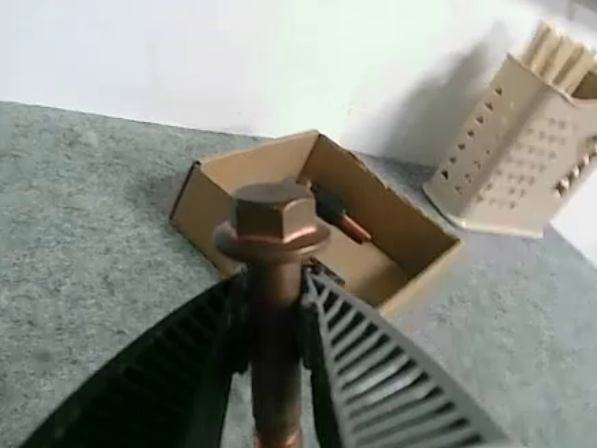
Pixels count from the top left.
> Find the distance between the copper-coloured bolt @ <271, 278> and the camera.
Around 12.1 centimetres.
> Find the distance between the beige perforated holder @ <529, 147> and the camera.
Around 60.3 centimetres.
> Find the distance between the spot at pixel <363, 355> and the camera.
Around 10.2 centimetres.
> Find the distance between the spot at pixel <285, 281> and the camera.
Around 12.2 centimetres.
> Find the distance between the spot at pixel <222, 143> and the camera.
Around 54.5 centimetres.
> Find the distance between the spot at pixel <453, 411> and the camera.
Around 8.9 centimetres.
> Find the distance between the spot at pixel <371, 165> and the camera.
I'd estimate 65.5 centimetres.
